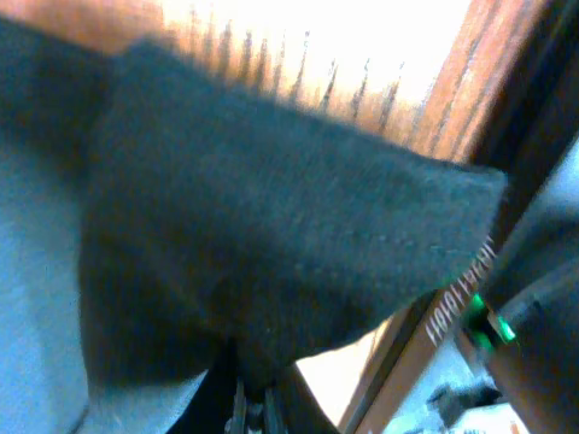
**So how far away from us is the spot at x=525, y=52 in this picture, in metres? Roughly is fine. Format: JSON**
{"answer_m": 0.09}

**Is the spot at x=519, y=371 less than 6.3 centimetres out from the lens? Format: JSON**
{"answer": false}

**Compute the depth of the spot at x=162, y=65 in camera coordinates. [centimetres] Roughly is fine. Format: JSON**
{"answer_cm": 8}

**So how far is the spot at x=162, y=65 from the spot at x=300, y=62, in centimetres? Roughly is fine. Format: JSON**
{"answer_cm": 3}

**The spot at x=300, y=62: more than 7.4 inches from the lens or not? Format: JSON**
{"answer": false}

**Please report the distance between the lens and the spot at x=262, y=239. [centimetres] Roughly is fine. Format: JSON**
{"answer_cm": 10}

